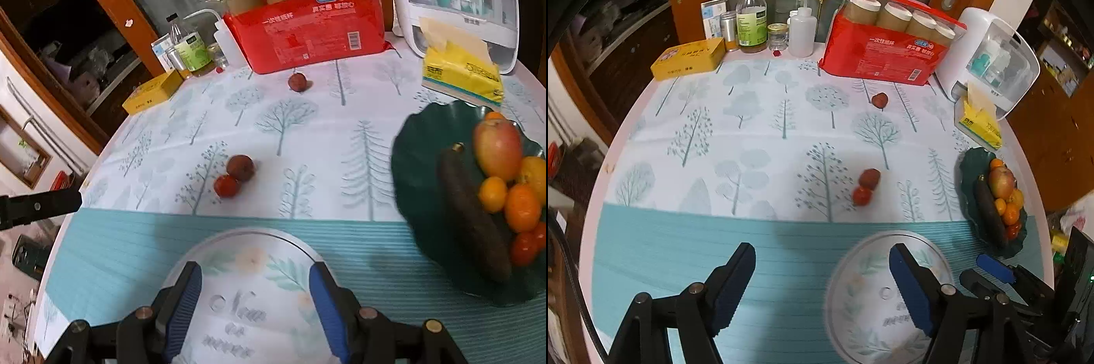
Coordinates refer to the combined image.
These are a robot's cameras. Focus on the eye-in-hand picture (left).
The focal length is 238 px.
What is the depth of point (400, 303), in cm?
15.6
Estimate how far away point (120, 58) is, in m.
1.31
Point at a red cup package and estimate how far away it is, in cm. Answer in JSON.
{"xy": [304, 34], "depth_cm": 33.6}
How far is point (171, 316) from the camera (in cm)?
7.6
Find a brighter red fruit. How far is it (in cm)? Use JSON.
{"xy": [227, 186], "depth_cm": 27.2}
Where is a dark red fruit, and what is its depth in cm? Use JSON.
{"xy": [241, 167], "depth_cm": 27.1}
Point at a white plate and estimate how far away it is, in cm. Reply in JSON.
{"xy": [254, 326], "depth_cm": 19.5}
